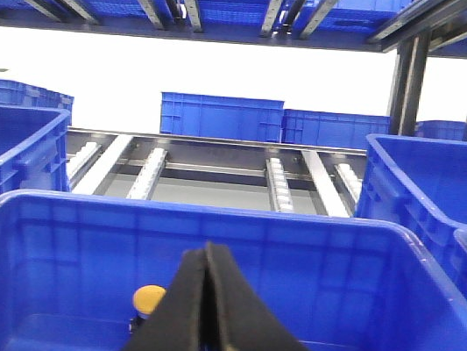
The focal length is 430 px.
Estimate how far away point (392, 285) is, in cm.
42.8
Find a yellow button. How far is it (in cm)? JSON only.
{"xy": [149, 295], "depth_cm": 43.2}
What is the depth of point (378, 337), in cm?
44.8
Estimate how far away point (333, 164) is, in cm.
100.6
